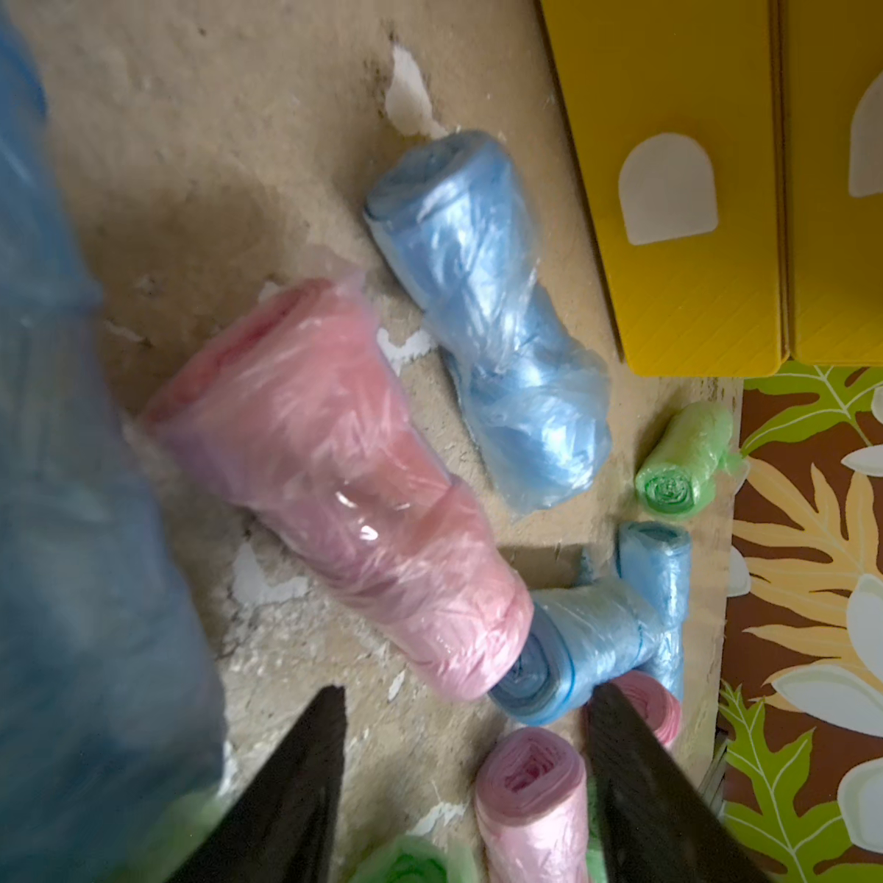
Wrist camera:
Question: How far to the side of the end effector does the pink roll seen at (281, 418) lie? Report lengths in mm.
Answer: 31 millimetres to the left

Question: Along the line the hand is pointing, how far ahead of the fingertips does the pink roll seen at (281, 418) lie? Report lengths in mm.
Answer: approximately 9 millimetres

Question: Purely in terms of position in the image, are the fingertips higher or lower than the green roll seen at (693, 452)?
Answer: lower

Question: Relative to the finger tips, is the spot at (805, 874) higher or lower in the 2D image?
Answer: lower

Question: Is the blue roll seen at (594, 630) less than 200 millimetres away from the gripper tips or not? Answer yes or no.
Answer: yes

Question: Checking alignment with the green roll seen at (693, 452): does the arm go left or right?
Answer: right

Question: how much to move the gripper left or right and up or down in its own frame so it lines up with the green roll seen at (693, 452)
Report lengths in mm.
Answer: 129 millimetres to the right, then 53 millimetres down

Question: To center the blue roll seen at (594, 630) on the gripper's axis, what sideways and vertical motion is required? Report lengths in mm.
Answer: 43 millimetres to the right, then 50 millimetres down

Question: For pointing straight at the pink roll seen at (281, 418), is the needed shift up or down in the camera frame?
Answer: up

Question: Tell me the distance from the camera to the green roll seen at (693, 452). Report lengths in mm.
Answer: approximately 291 millimetres

